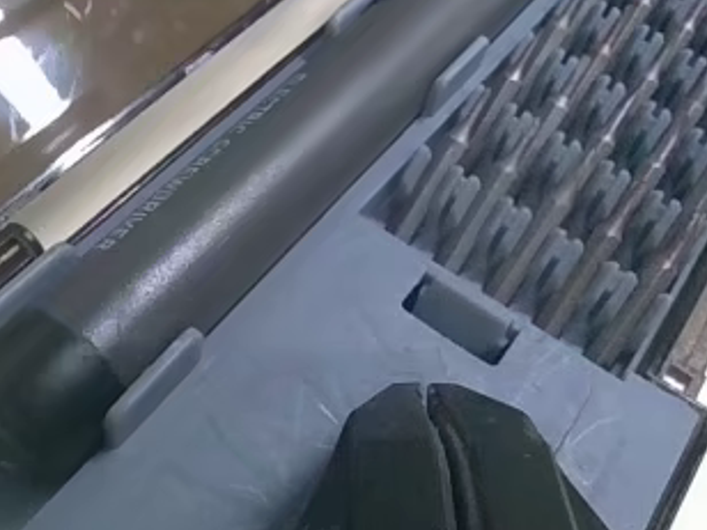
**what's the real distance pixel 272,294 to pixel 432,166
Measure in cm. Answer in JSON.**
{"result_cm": 3.1}

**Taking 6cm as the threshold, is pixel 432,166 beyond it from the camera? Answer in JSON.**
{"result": true}

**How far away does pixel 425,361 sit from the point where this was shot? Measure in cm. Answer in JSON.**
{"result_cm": 11.2}

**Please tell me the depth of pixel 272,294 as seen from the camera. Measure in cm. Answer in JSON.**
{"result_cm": 11.4}

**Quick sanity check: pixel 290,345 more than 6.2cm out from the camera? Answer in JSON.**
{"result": true}

